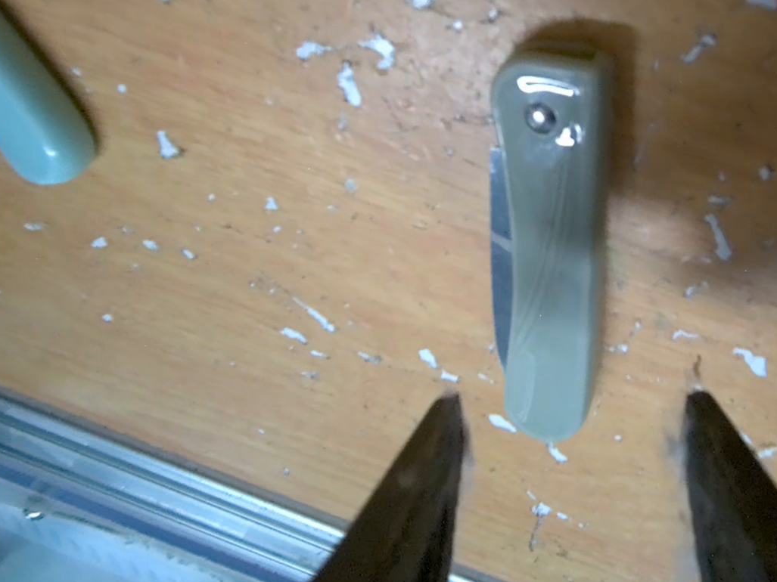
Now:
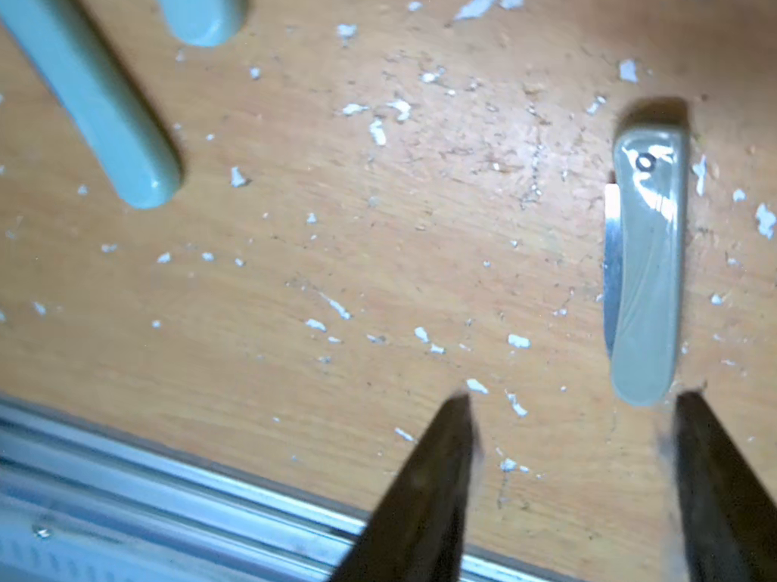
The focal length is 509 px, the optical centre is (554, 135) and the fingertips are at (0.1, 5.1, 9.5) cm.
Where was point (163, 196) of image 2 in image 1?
[69, 170]
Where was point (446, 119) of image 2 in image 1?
[451, 69]
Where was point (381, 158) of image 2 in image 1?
[357, 125]
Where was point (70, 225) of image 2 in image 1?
out of view
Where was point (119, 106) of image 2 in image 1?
out of view
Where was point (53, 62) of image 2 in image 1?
out of view
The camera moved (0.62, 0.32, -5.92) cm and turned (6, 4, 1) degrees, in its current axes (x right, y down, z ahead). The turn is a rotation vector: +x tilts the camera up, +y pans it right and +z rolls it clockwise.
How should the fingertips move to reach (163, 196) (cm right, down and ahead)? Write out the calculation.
Match in image 1: (69, 170)
Lens distortion: small
Without the rotation = (69, 170) rotated by (-6, -4, -1) degrees = (-10, 238)
Shift in x = -10 - 163 = -173 px
Pixels from centre = -10 - 554 = -564 px
Depth = (focal length * move right - pixels from centre * move ahead) / shift = (509 * 0.62 - (-564) * (-5.92)) / (-173) = (315.58 - 3338.88) / (-173) = -3023.3 / (-173) = 17.5 cm
Right of the camera = (x - centre x) * depth / focal length = (163 - 554) * 17.5 / 509 = -13.4 cm
Down from the camera = (y - centre y) * depth / focal length = (196 - 135) * 17.5 / 509 = 2.1 cm
From the fingertips = (right, down, depth) - fingertips = (-13.4, 2.1, 17.5) - (0.1, 5.1, 9.5) = (-13.5, -3.0, 8.0) cm
Between the fingers? no
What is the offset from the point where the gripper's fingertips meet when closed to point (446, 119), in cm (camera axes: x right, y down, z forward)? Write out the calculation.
Match in image 1: (451, 69)
Lens distortion: small
Without the rotation = (451, 69) rotated by (-6, -4, -1) degrees = (414, 124)
Shift in x = 414 - 446 = -32 px
Pixels from centre = 414 - 554 = -140 px
Depth = (focal length * move right - pixels from centre * move ahead) / shift = (509 * 0.62 - (-140) * (-5.92)) / (-32) = (315.58 - 828.8) / (-32) = -513.22 / (-32) = 16.0 cm
Right of the camera = (x - centre x) * depth / focal length = (446 - 554) * 16.0 / 509 = -3.4 cm
Down from the camera = (y - centre y) * depth / focal length = (119 - 135) * 16.0 / 509 = -0.5 cm
From the fingertips = (right, down, depth) - fingertips = (-3.4, -0.5, 16.0) - (0.1, 5.1, 9.5) = (-3.5, -5.6, 6.5) cm
Between the fingers? no
